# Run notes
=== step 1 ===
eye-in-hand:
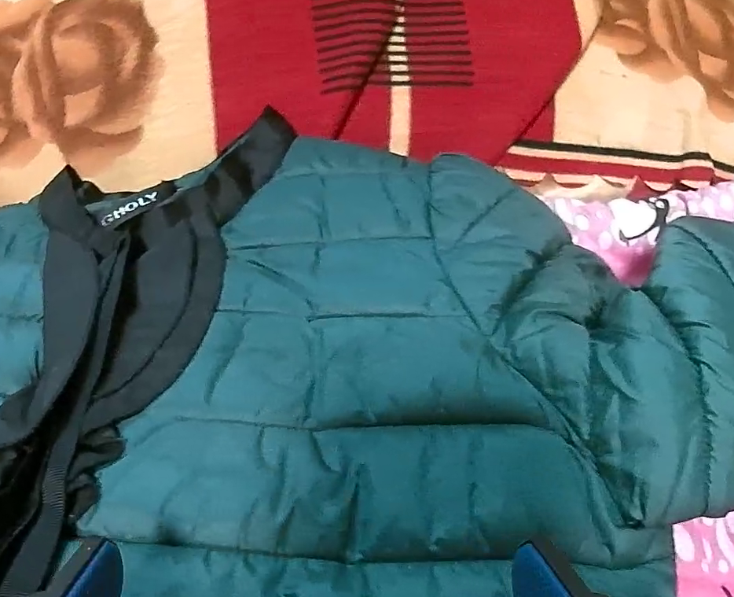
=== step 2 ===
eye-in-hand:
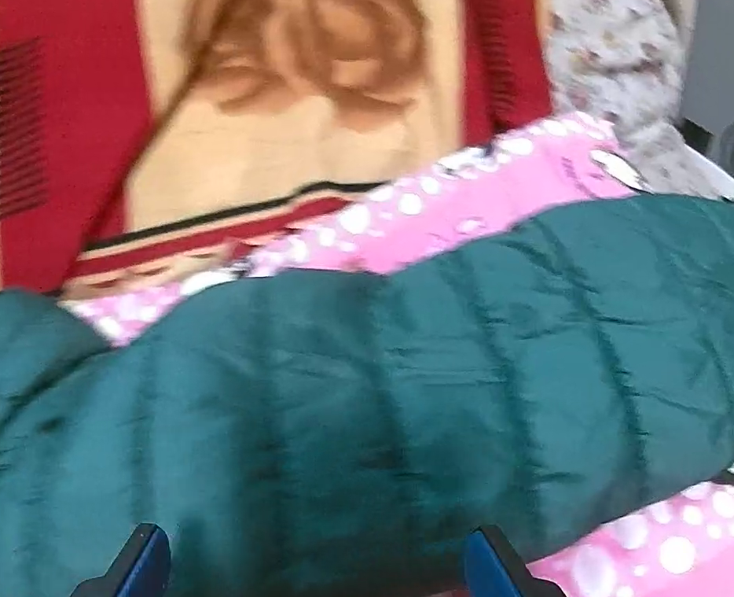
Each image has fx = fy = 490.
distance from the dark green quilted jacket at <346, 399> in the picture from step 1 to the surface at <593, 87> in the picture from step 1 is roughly 11.8 inches
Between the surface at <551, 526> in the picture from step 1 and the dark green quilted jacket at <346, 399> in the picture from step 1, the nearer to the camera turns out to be the surface at <551, 526> in the picture from step 1.
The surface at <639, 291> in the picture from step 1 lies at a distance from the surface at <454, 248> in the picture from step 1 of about 3.5 inches.
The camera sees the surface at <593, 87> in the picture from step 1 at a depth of 12.2 inches.
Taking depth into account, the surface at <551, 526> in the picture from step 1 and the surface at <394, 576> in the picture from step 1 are 2.1 inches apart.
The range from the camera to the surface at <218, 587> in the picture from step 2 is 4.7 inches.
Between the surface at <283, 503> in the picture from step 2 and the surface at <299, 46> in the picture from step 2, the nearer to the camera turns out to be the surface at <283, 503> in the picture from step 2.
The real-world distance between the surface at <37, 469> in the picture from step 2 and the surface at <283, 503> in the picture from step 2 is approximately 3.6 inches.
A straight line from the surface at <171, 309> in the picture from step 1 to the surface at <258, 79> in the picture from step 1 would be 7.3 inches long.
